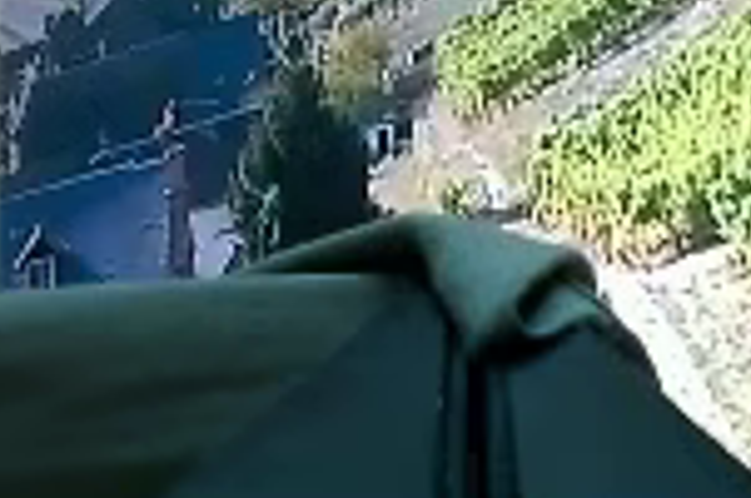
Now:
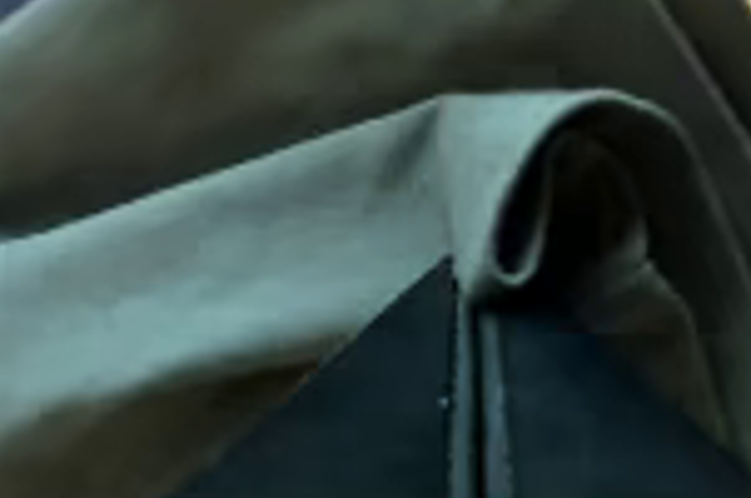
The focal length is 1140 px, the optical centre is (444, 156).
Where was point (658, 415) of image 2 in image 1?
on the gripper
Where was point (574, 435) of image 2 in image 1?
on the gripper
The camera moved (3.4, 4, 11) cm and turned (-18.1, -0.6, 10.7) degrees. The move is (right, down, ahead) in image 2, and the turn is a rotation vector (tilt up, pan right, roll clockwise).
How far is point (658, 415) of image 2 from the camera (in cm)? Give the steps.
Same point in image 1: it moves with the camera, so can't triangulate
Depth by eye ~ 11.5 cm
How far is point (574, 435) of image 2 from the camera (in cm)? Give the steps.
Same point in image 1: it moves with the camera, so can't triangulate
Depth by eye ~ 11.0 cm
